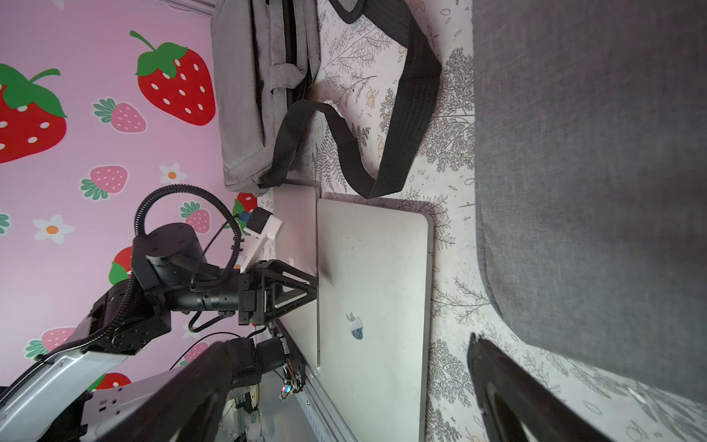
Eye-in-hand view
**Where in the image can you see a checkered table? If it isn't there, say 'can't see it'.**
can't see it

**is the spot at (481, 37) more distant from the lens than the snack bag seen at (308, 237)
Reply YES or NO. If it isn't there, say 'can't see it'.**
can't see it

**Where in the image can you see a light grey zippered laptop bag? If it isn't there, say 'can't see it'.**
(248, 96)

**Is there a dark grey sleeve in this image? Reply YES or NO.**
YES

